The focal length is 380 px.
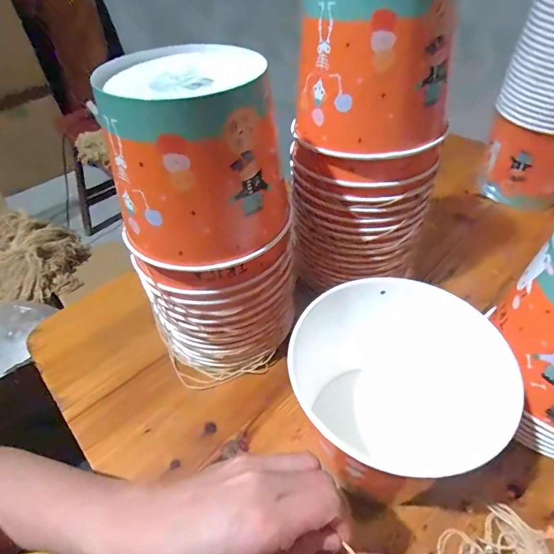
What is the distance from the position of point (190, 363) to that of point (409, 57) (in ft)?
1.23

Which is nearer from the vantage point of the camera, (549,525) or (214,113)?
(214,113)

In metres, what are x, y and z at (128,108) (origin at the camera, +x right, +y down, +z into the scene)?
(-0.098, -0.111, 0.249)

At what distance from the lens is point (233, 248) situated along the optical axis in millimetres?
319

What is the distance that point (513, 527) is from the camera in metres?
0.30

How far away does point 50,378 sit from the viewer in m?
0.45

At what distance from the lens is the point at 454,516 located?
1.058 ft

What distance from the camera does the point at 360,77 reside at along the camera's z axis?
1.048 feet

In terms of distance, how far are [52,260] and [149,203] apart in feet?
2.49

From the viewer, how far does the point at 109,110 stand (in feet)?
0.85

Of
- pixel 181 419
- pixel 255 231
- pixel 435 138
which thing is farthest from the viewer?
pixel 181 419

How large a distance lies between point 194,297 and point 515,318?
0.29 meters

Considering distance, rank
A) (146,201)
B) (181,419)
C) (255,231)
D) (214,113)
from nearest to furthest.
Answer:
(214,113)
(146,201)
(255,231)
(181,419)

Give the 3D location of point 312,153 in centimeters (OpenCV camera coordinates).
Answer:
(3.5, -12.2, 37.3)

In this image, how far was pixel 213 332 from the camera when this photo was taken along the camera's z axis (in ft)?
1.29

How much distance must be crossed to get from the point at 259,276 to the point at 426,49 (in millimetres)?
239

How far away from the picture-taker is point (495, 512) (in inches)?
12.18

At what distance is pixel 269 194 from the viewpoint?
0.32m

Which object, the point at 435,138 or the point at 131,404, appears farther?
the point at 131,404

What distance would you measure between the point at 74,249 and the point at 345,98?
83.5cm

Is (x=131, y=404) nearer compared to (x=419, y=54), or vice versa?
(x=419, y=54)

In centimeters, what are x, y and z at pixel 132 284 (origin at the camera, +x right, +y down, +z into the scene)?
(-20.4, 1.1, 53.1)

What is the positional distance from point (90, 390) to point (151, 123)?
1.055ft
